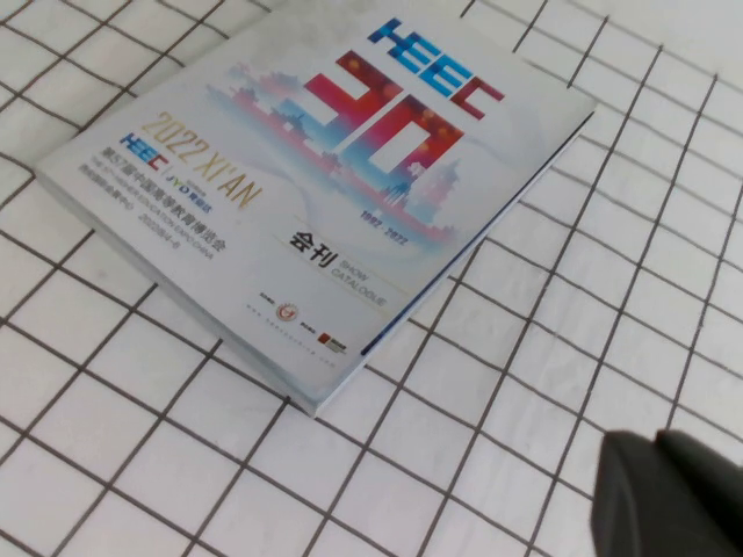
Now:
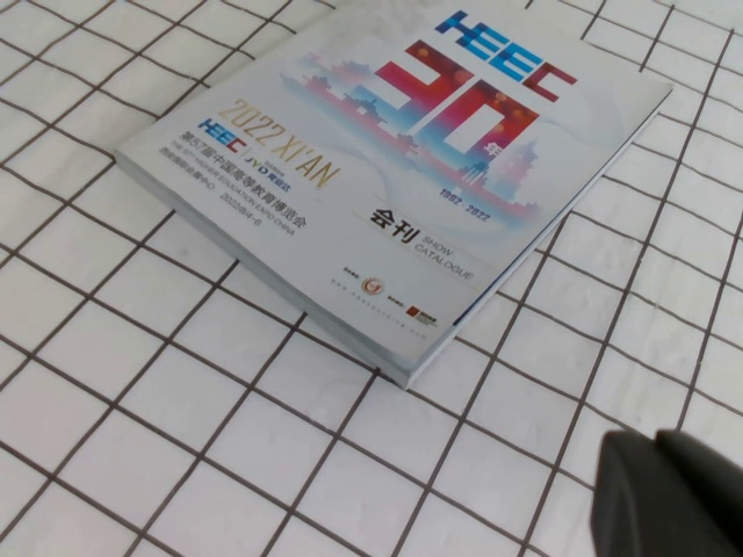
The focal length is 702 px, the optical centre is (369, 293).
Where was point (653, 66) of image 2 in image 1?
[579, 84]
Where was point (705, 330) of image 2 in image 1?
[598, 359]
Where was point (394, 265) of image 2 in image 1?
[309, 293]
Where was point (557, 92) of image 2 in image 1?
[484, 109]
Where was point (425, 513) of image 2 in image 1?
[323, 540]
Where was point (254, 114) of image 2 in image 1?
[178, 128]
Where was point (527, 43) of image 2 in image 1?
[459, 55]
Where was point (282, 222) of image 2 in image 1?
[201, 245]
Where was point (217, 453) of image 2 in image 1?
[125, 482]
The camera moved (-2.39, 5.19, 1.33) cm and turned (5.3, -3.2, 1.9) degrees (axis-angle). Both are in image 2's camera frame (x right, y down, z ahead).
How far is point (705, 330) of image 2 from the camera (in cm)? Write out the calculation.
In image 1: (598, 359)
Lens distortion: small
Without the rotation = (598, 359) rotated by (-5.3, 3.2, -1.9) degrees = (649, 419)
Parallax in y = 419 - 330 = 89 px
Pixels from centre = 419 - 293 = 126 px
Depth = (focal length × move down - pixels from centre × move ahead) / parallax = (702 × 5.19 - 126 × 1.33) / 89 = (3643.38 - 167.58) / 89 = 3475.8 / 89 = 39.1 cm
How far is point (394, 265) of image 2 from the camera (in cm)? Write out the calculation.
In image 1: (309, 293)
Lens distortion: small
Without the rotation = (309, 293) rotated by (-5.3, 3.2, -1.9) degrees = (349, 359)
Parallax in y = 359 - 265 = 94 px
Pixels from centre = 359 - 293 = 66 px
Depth = (focal length × move down - pixels from centre × move ahead) / parallax = (702 × 5.19 - 66 × 1.33) / 94 = (3643.38 - 87.78) / 94 = 3555.6 / 94 = 37.8 cm
